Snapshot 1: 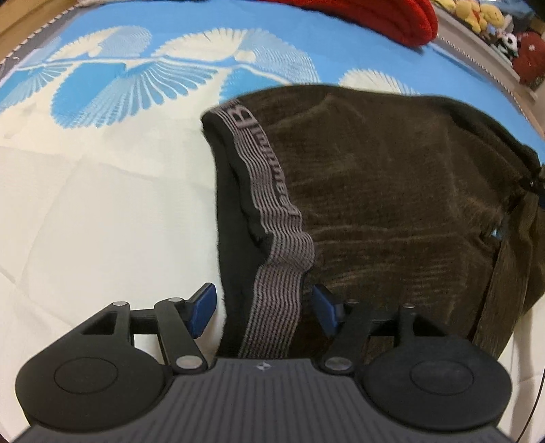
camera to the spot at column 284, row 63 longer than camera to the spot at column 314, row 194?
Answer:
Yes.
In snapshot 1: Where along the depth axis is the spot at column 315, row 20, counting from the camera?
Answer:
48.4 centimeters.
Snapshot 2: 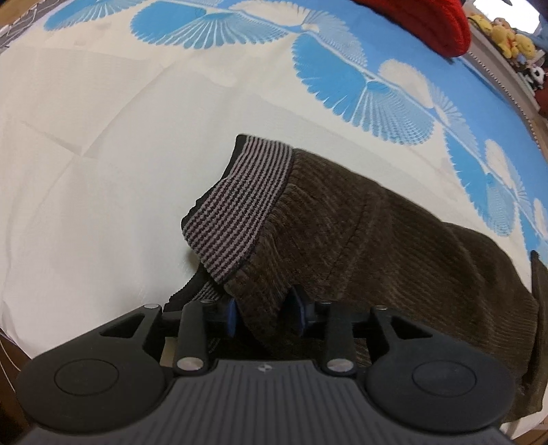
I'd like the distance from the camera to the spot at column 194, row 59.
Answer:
26.8 centimeters.
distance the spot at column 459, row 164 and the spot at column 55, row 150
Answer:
57.2 centimeters.
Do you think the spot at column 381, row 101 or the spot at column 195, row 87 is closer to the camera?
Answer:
The spot at column 195, row 87.
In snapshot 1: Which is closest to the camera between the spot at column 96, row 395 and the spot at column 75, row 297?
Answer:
The spot at column 96, row 395.
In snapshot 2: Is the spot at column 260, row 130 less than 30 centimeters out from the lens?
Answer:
Yes.
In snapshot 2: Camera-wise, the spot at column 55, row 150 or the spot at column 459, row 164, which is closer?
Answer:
The spot at column 55, row 150.
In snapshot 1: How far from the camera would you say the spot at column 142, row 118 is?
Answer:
25.9 centimeters.
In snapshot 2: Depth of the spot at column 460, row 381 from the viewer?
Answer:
4.2 centimeters.
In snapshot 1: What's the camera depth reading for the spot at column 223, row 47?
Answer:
35.1 centimeters.
